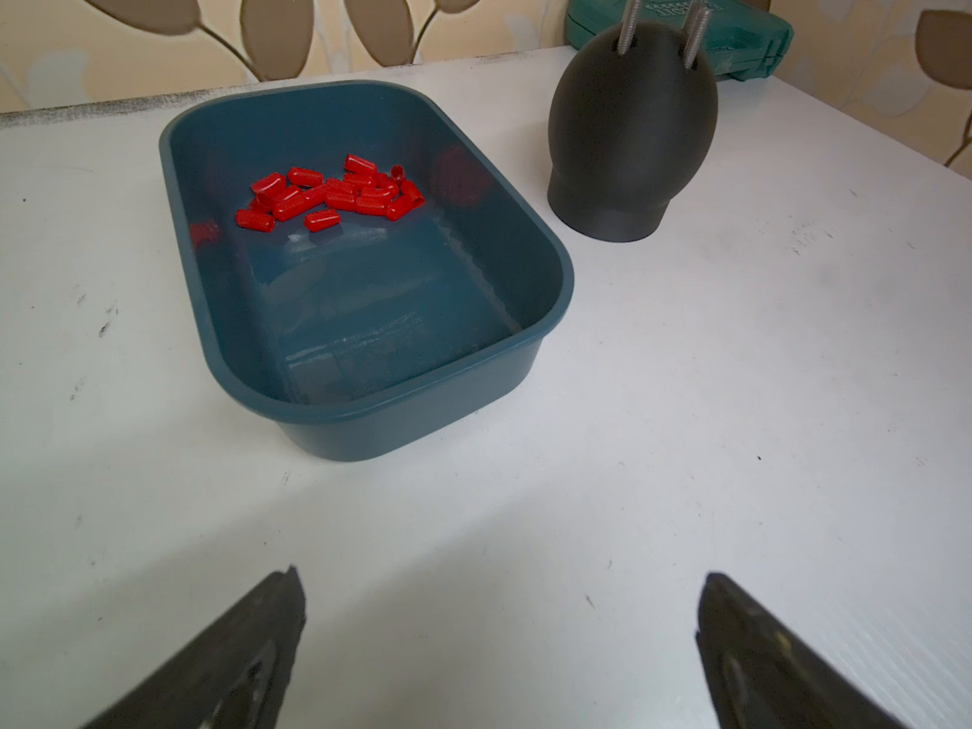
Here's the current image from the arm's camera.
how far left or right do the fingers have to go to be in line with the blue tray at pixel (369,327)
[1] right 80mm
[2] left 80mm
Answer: [2] left 80mm
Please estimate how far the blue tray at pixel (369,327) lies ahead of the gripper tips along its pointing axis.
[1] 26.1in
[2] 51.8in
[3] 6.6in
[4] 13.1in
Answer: [3] 6.6in
